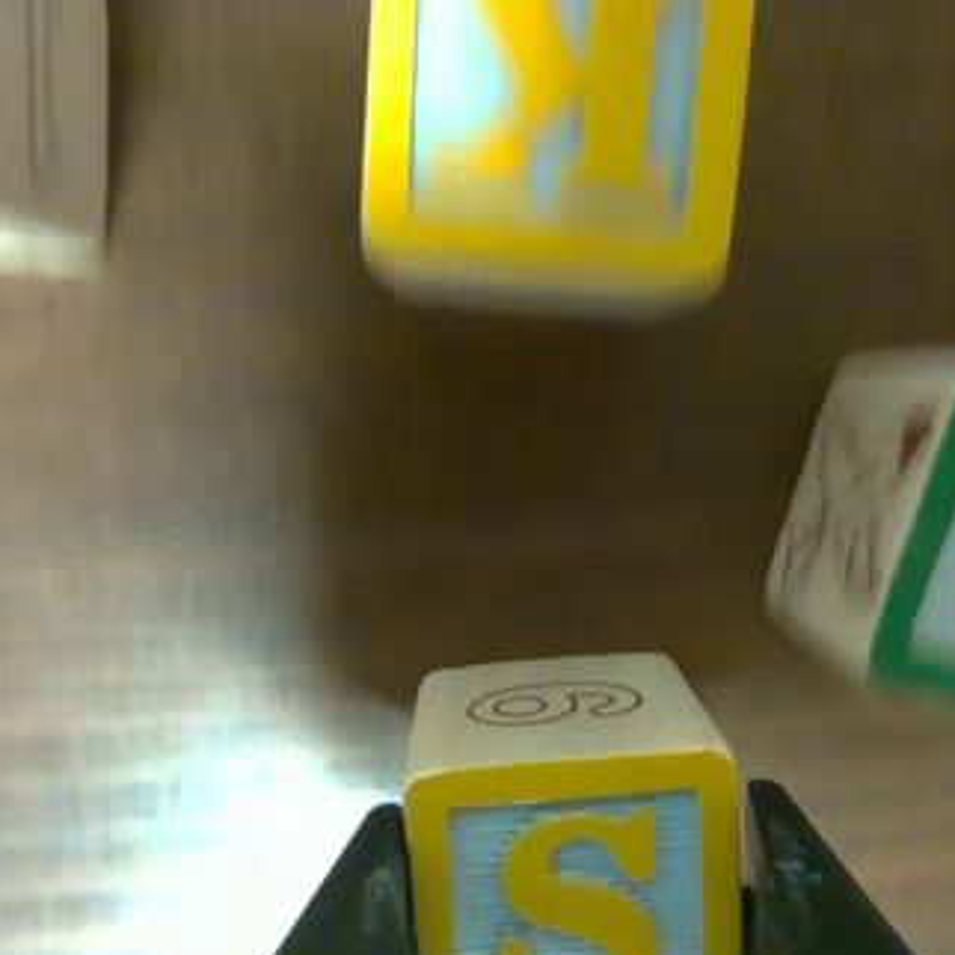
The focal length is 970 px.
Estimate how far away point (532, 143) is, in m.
0.08
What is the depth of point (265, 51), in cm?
10.2
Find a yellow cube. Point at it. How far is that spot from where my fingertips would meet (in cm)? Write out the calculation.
Where the fingertips would meet: at (549, 883), depth ≈ 9.5 cm
Yellow cube: at (556, 105), depth ≈ 7.6 cm
Ahead = object depth − fingertip depth = 7.6 − 9.5 = -1.9 cm
Right of the fingertips ≈ 0.1 cm
Down from the fingertips ≈ -6.8 cm
Straight-line distance = √(ahead² + right² + down²) = √((-1.9)² + 0.1² + (-6.8)²) = 7.1 cm
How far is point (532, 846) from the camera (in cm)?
8.2
